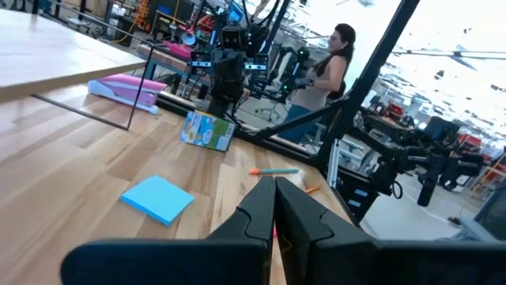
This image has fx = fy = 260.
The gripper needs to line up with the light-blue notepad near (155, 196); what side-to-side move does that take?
Left: 15.6 cm.
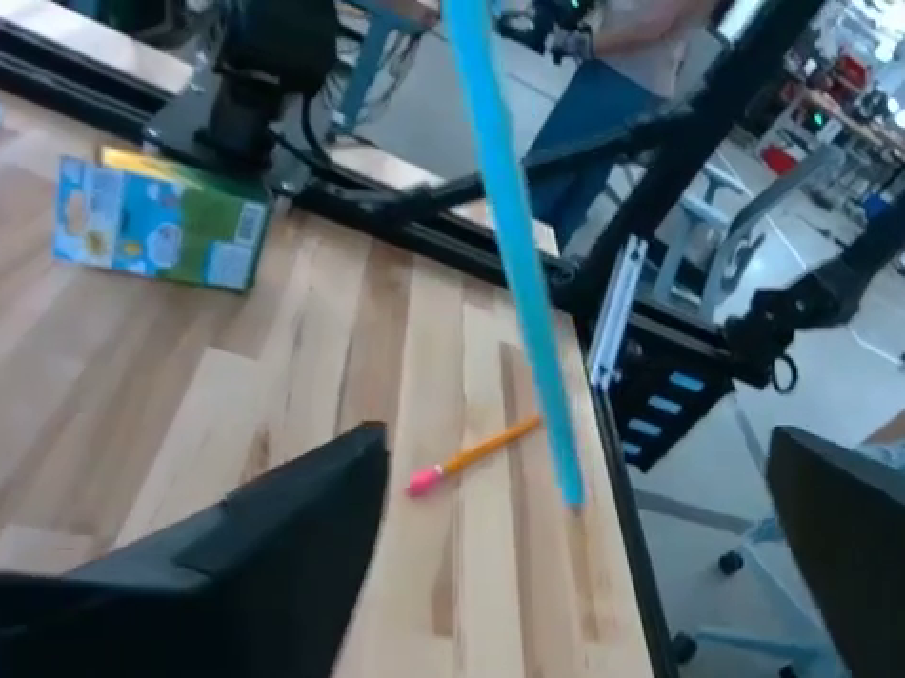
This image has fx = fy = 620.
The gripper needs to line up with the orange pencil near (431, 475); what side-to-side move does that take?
Left: 8.1 cm.
